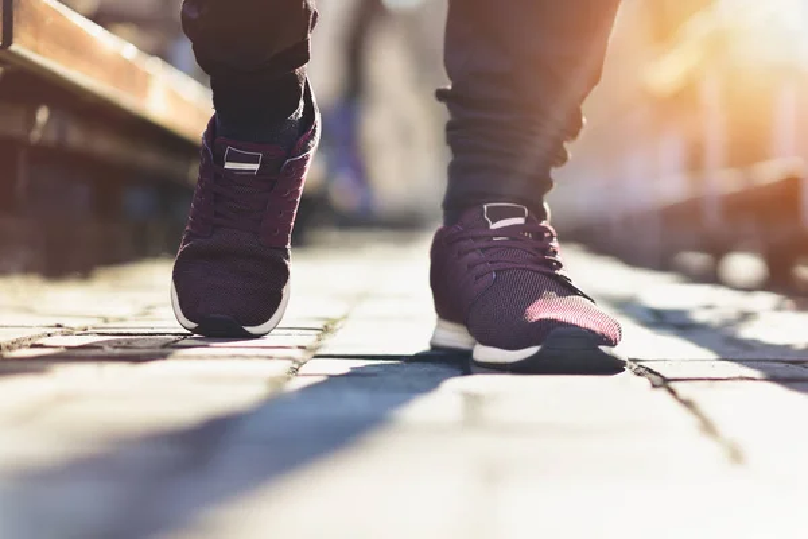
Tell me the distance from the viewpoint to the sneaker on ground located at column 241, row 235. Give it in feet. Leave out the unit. 4.3
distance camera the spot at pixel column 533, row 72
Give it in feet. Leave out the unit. 4.3
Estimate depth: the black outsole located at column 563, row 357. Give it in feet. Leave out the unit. 3.8
